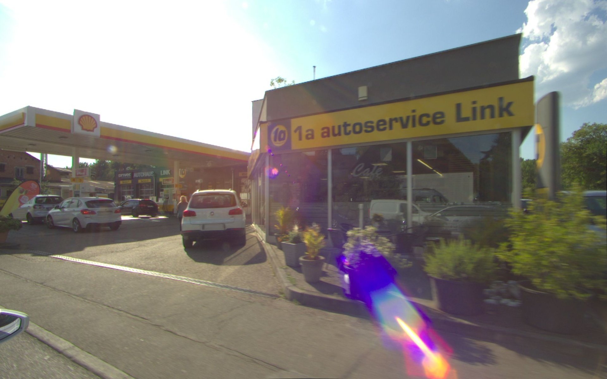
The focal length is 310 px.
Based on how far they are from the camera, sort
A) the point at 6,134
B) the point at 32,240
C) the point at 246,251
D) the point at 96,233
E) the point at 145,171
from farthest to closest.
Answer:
the point at 145,171 > the point at 6,134 > the point at 96,233 > the point at 32,240 > the point at 246,251

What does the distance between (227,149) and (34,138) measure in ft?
38.7

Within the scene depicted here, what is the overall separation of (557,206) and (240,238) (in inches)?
297

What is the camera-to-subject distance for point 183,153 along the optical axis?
76.8 ft

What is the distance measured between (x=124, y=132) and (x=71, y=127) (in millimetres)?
2623

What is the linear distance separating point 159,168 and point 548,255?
124 ft

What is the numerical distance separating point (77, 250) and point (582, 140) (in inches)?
1237

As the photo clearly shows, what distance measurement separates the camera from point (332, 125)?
751 cm

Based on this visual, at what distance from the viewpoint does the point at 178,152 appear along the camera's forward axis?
897 inches

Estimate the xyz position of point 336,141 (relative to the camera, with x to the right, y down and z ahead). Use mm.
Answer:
(786, -1238, 7487)

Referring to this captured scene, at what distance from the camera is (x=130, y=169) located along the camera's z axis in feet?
126

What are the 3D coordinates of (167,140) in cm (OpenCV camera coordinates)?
(-892, -345, 2032)

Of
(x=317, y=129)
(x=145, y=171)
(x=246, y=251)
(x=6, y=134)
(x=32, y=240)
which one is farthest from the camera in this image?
(x=145, y=171)

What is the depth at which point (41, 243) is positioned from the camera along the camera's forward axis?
10247 millimetres

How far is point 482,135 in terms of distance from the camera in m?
6.11

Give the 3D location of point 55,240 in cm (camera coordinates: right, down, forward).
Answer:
(-885, 154, 1104)

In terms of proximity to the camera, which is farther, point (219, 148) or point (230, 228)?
point (219, 148)

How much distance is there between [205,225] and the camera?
27.8 feet

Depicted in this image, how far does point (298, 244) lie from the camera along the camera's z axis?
5935 millimetres

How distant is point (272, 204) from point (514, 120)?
6537 mm

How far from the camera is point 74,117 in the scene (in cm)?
1571

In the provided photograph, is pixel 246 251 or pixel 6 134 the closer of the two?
pixel 246 251
